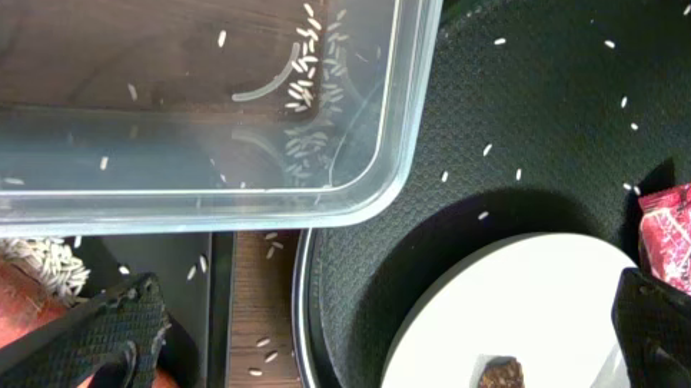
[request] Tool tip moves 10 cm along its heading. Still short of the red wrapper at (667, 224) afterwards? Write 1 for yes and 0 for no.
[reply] 1
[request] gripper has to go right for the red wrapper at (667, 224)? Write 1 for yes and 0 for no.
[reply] 1
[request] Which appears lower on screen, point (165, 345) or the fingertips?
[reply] point (165, 345)
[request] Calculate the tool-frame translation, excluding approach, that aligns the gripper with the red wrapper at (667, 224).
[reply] right: 17.5 cm and down: 11.0 cm
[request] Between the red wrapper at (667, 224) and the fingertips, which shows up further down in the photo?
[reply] the fingertips
